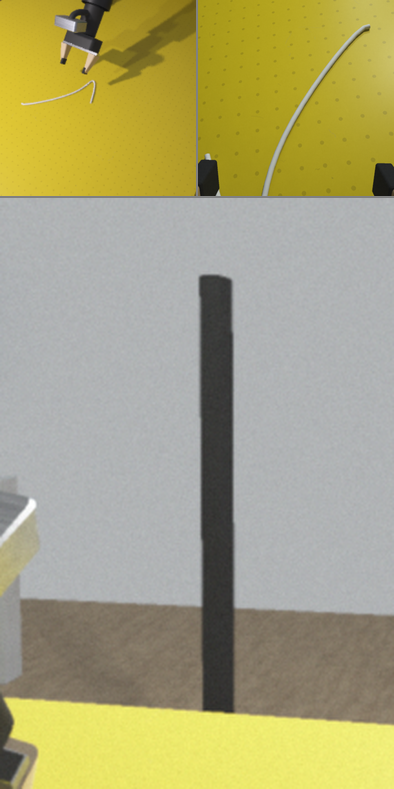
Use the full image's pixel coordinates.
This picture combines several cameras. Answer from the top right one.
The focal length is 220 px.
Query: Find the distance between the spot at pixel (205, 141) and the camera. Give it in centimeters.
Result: 17.6 cm
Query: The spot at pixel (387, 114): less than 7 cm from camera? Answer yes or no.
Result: No
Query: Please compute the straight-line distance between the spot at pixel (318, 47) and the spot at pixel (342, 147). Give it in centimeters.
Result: 9.3 cm
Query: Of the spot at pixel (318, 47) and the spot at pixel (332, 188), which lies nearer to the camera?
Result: The spot at pixel (332, 188)
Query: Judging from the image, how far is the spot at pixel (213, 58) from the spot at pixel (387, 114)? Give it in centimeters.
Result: 16.4 cm
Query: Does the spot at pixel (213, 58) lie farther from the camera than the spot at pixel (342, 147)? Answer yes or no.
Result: Yes
